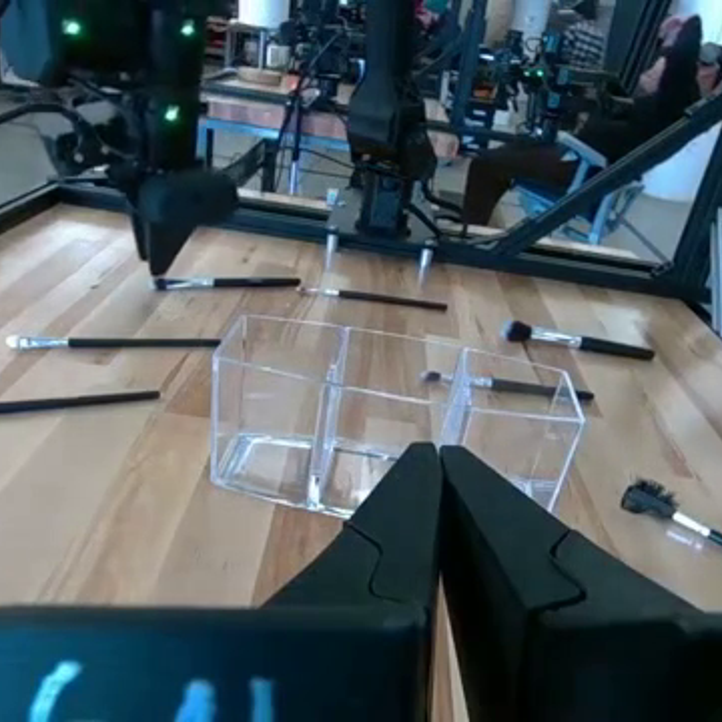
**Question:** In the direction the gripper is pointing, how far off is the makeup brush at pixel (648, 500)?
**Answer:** Approximately 0.242 m.

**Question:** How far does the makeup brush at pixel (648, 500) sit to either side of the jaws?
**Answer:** For the makeup brush at pixel (648, 500): 0.145 m to the right.

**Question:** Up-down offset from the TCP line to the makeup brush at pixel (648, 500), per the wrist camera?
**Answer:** Target offset 0.151 m down.

